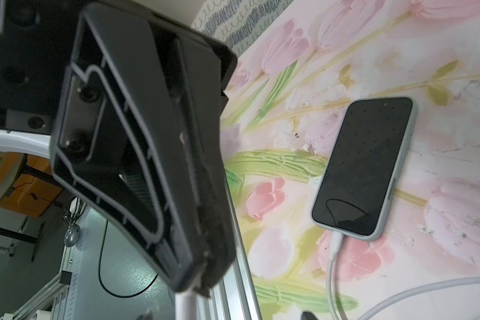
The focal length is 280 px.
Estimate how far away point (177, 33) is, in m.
0.106
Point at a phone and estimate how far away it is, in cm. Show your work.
Position in the image: (365, 162)
Edges: (343, 232), (383, 98)
Size in the image = √((383 − 343)² + (232 − 98)²) = 140 px
Real size ≈ 14.8 cm
Distance = focal length × real size ÷ size in the image = 280 × 14.8 ÷ 140 = 29.6 cm
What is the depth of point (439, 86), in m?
0.289
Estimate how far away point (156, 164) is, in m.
0.075
